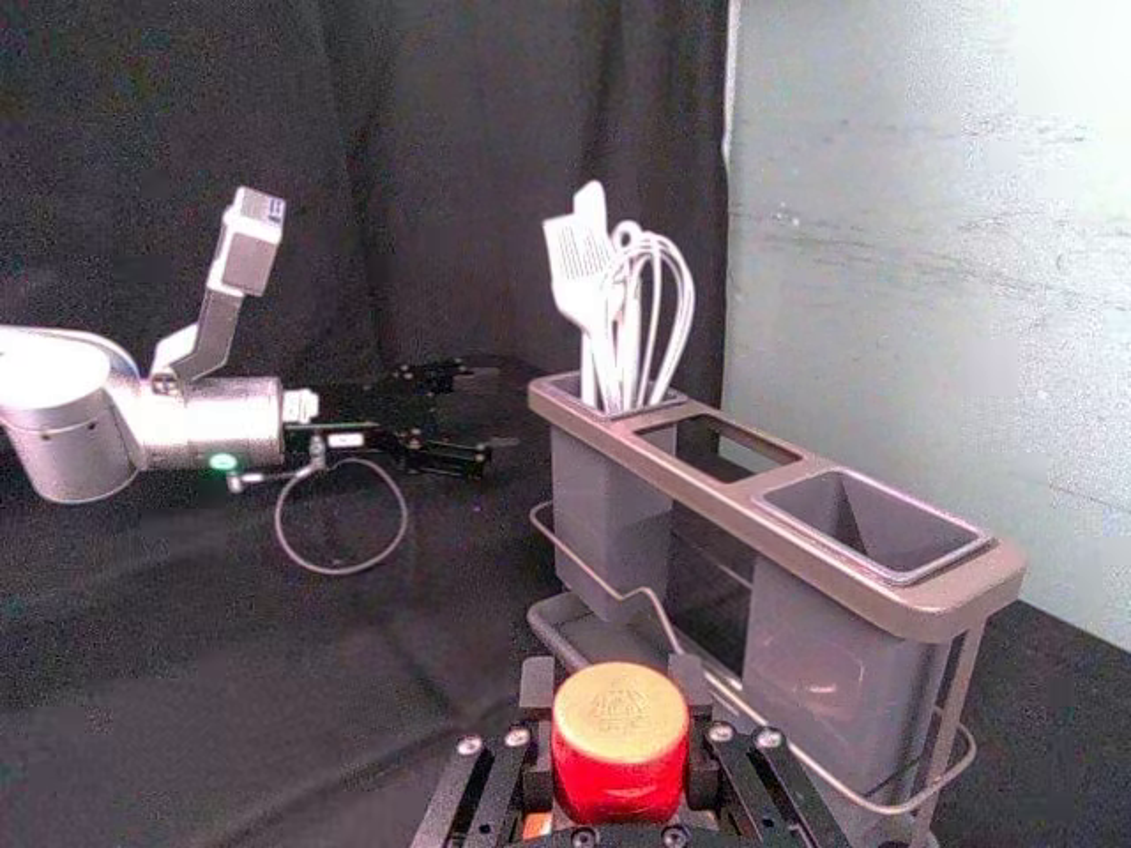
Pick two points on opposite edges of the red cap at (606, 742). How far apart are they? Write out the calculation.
Real span: about 2.5 cm
Opposite edges: (552, 742), (686, 742)
Span in pixels = 686 - 552 = 134 px
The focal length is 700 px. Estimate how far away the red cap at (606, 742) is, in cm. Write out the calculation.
Depth = focal length * real span / span in pixels = 700 * 2.5 / 134 = 13.1 cm
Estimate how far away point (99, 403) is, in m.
0.396
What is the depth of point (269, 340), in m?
0.834
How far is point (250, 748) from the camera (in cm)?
35.9
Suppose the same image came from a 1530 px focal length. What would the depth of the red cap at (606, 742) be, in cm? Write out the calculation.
Depth = focal length * real span / span in pixels = 1530 * 2.5 / 134 = 28.5 cm
